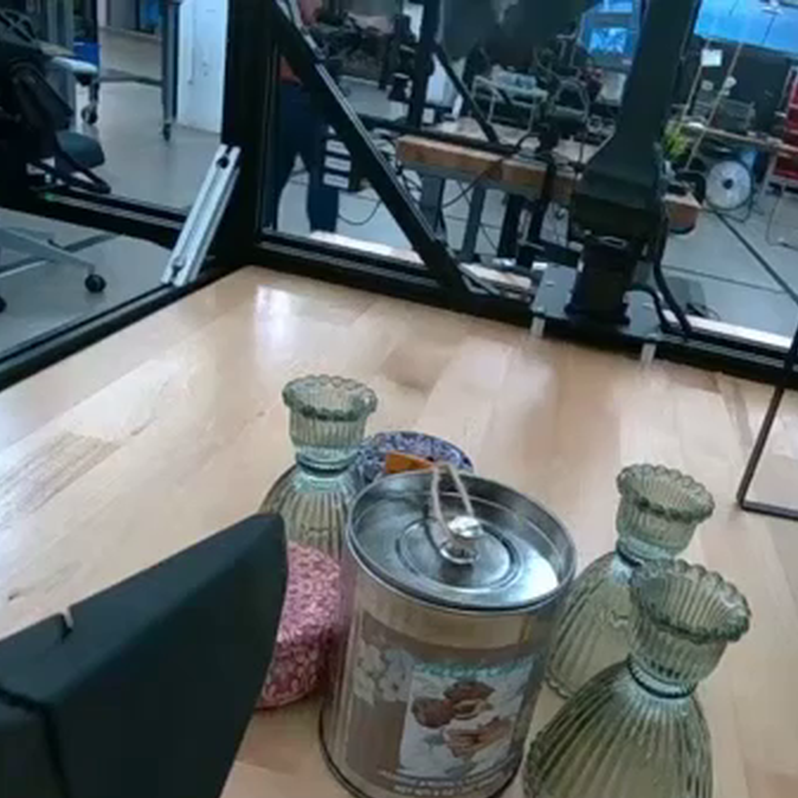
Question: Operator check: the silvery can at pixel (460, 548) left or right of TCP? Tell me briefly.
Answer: Left, I think.

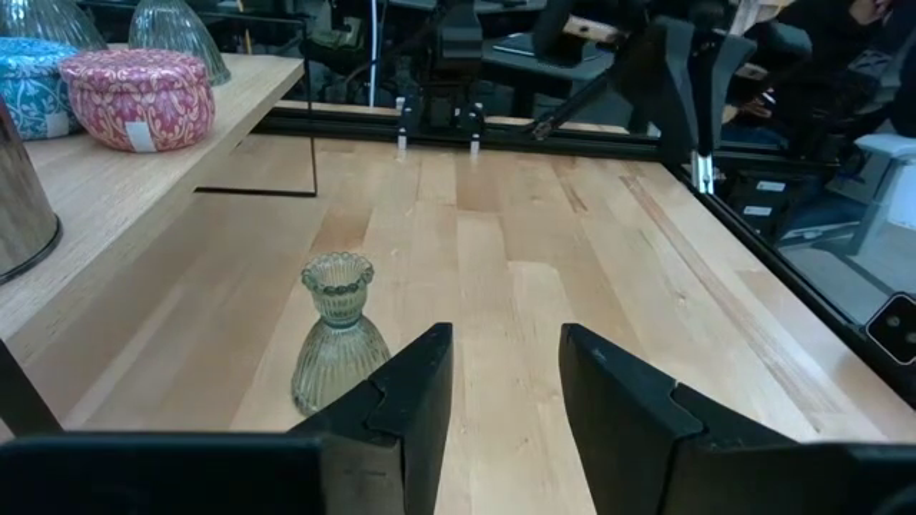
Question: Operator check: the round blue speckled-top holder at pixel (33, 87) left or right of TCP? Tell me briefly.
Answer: Left, I think.

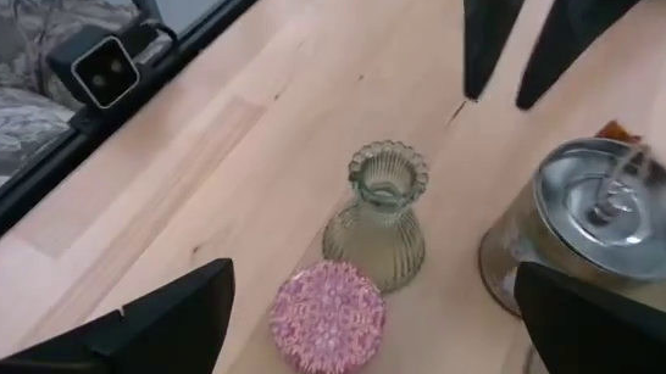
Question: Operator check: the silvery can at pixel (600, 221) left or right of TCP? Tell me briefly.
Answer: Right, I think.

